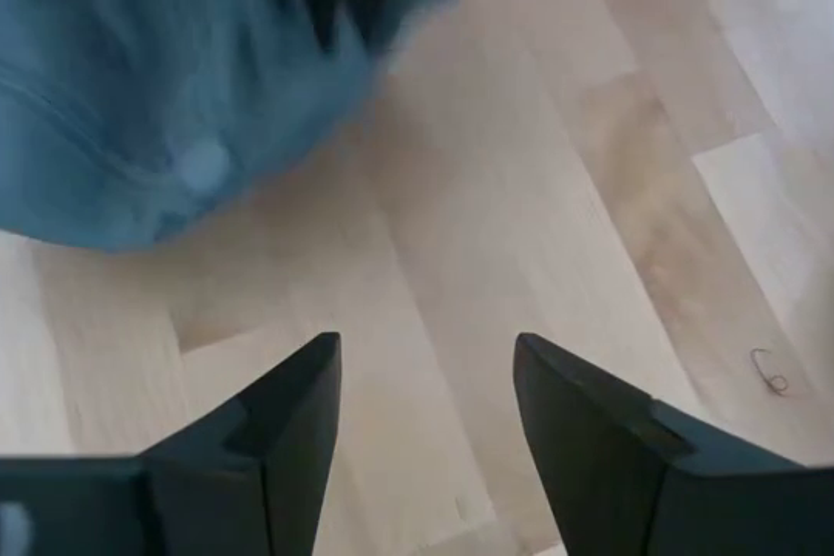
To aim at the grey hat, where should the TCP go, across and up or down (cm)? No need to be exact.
Left by 10 centimeters; up by 5 centimeters.
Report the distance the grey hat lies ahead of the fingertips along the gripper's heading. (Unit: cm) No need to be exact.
8 centimeters.
